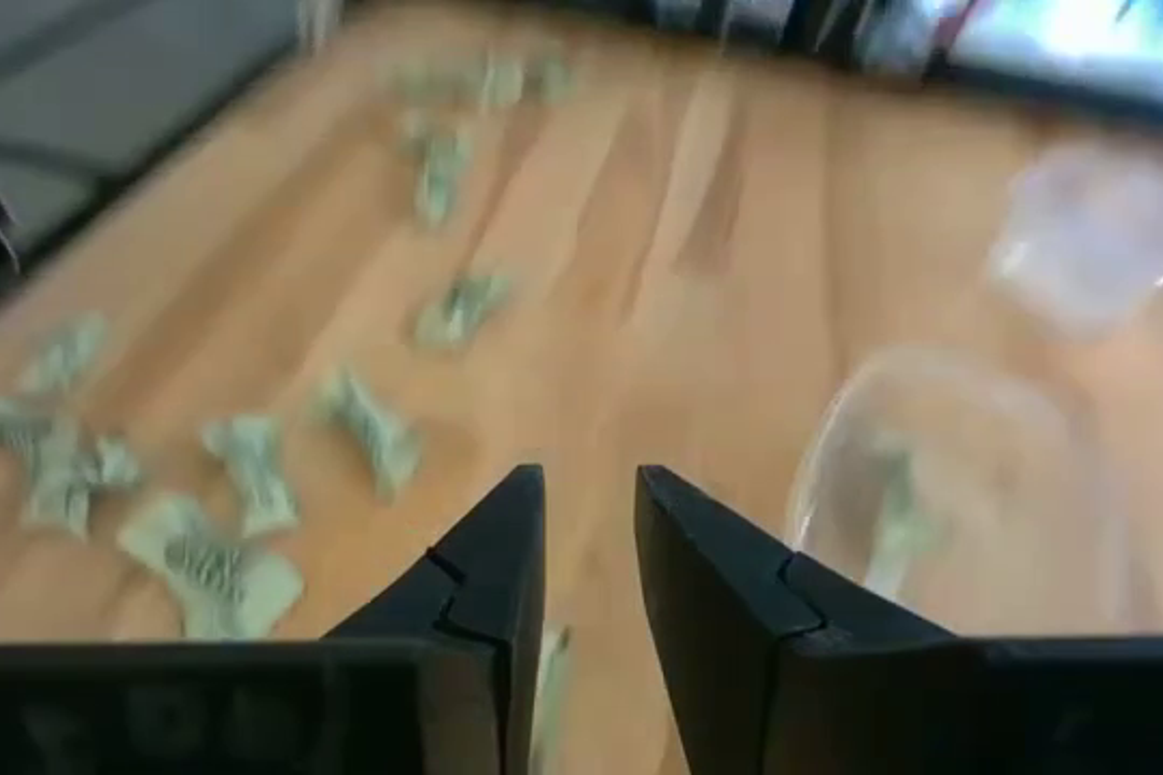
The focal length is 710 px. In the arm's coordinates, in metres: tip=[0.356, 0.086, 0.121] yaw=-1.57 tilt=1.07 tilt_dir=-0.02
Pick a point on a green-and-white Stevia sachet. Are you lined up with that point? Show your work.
Green-and-white Stevia sachet: pixel (233, 582)
Going straight down, the gripper lands at: (563, 742)
Gap right in the picture ≈ -0.109 m
Gap up in the picture ≈ 0.046 m
Picture right, in the arm's axes = (cos(yaw), sin(yaw)) = (cos(-1.57), sin(-1.57)) = (0.001, -1.000)
Picture up, in the arm's axes = (-sin(yaw), cos(yaw)) = (1.000, 0.001)
Move = gap right × picture right + gap up × picture up = -0.109 × (0.001, -1.000) + 0.046 × (1.000, 0.001) = (0.046, 0.109) m
Target = tip + move = (0.356, 0.086) + (0.046, 0.109) = (0.402, 0.195) m
Length of the move = √(0.046² + 0.109²) = 0.118 m
Lined up (within 0.02 m)? 0.118 ≥ 0.02, so no
